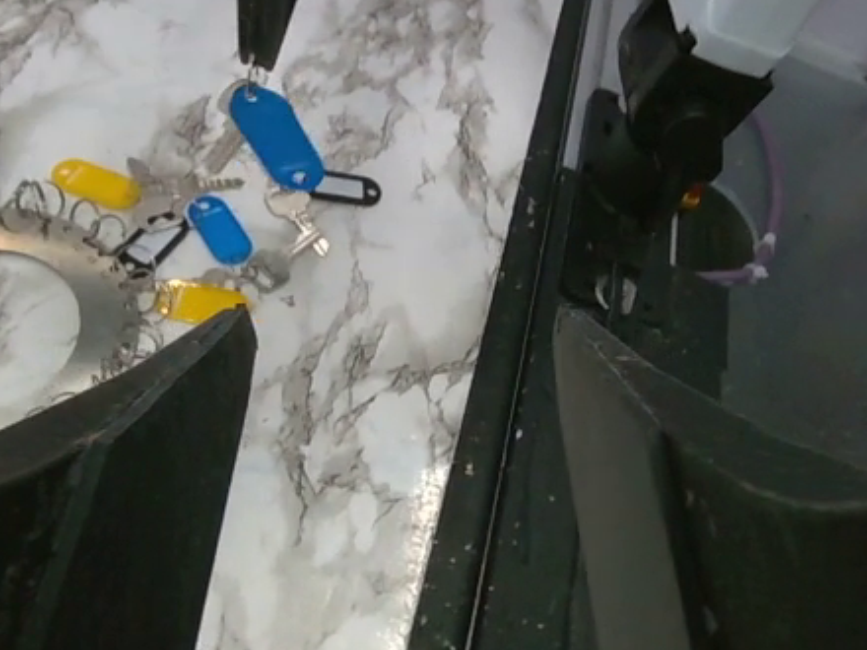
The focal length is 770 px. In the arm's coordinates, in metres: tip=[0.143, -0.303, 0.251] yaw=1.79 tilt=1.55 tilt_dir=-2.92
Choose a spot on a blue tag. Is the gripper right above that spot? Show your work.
Blue tag: at (265, 117)
Spot straight below the gripper: (278, 611)
Error right in the image ≈ -0.037 m
Error up in the image ≈ 0.121 m
Image right, in the arm's axes = (cos(yaw), sin(yaw)) = (cos(1.79), sin(1.79)) = (-0.217, 0.976)
Image up, in the arm's axes = (-sin(yaw), cos(yaw)) = (-0.976, -0.217)
Move = error right · image right + error up · image up = -0.037 · (-0.217, 0.976) + 0.121 · (-0.976, -0.217) = (-0.110, -0.062) m
Target = tip + move = (0.143, -0.303) + (-0.110, -0.062) = (0.033, -0.365) m
Length of the move = √((-0.110)² + (-0.062)²) = 0.126 m
Lined up (within 0.02 m)? 0.126 ≥ 0.02, so no
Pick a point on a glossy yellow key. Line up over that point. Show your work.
Glossy yellow key: at (95, 184)
Spot straight below the gripper: (278, 611)
Error right in the image ≈ -0.127 m
Error up in the image ≈ 0.203 m
Image right, in the arm's axes = (cos(yaw), sin(yaw)) = (cos(1.79), sin(1.79)) = (-0.217, 0.976)
Image up, in the arm's axes = (-sin(yaw), cos(yaw)) = (-0.976, -0.217)
Move = error right · image right + error up · image up = -0.127 · (-0.217, 0.976) + 0.203 · (-0.976, -0.217) = (-0.171, -0.168) m
Target = tip + move = (0.143, -0.303) + (-0.171, -0.168) = (-0.028, -0.471) m
Length of the move = √((-0.171)² + (-0.168)²) = 0.240 m
Lined up before the move (within 0.02 m)? 0.240 ≥ 0.02, so no
